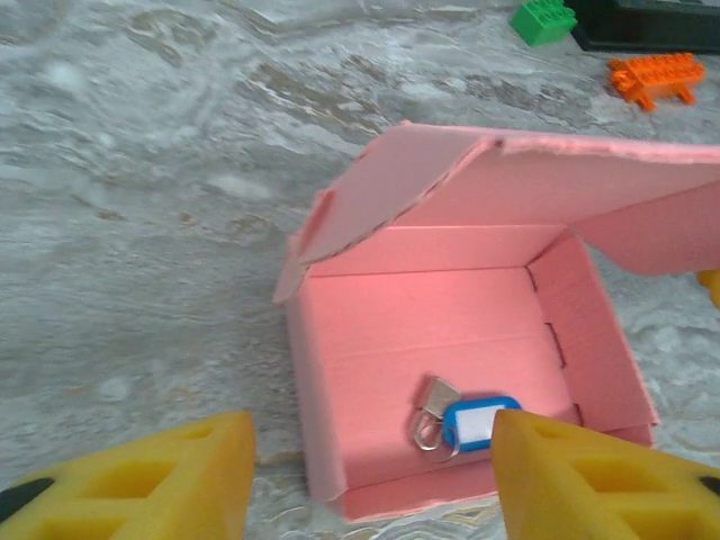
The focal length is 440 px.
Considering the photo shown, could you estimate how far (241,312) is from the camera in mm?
205

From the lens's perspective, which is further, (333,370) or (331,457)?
(333,370)

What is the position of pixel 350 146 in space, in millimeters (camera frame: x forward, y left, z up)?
(269, 9, 75)

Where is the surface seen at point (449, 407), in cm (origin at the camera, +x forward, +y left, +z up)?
(20.6, -3.9, -6.4)

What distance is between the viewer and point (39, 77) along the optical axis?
0.750ft

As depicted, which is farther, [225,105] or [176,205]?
[225,105]

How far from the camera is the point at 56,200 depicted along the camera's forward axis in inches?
7.98

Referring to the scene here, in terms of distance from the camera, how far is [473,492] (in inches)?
6.60

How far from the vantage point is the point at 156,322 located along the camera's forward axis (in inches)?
7.57

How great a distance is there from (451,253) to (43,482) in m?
0.188

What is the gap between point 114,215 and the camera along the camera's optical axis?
20.8cm

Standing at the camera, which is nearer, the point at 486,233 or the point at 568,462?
the point at 568,462

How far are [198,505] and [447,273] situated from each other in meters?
0.194

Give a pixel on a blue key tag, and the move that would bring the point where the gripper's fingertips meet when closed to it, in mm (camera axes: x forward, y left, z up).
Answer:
[480, 421], offset (112, -52, -35)

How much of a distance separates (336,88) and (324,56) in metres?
0.029

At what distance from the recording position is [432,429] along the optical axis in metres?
0.204

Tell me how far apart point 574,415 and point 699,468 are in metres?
0.181

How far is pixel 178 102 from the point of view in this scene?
0.247 metres
